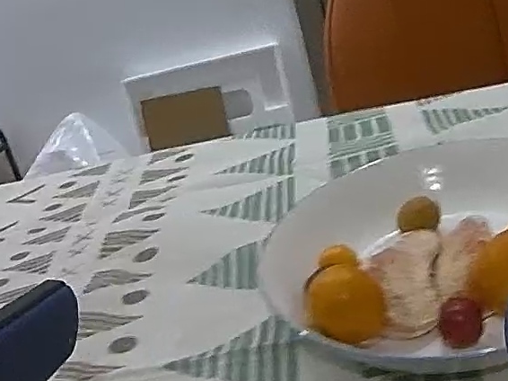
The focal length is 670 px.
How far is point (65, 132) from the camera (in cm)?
182.1
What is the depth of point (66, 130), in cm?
182.1
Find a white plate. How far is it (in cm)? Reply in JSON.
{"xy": [504, 180], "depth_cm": 39.7}
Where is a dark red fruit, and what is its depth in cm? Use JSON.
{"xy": [459, 318], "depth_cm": 29.3}
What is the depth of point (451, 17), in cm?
85.1
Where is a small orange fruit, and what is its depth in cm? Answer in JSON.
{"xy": [345, 297], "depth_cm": 29.8}
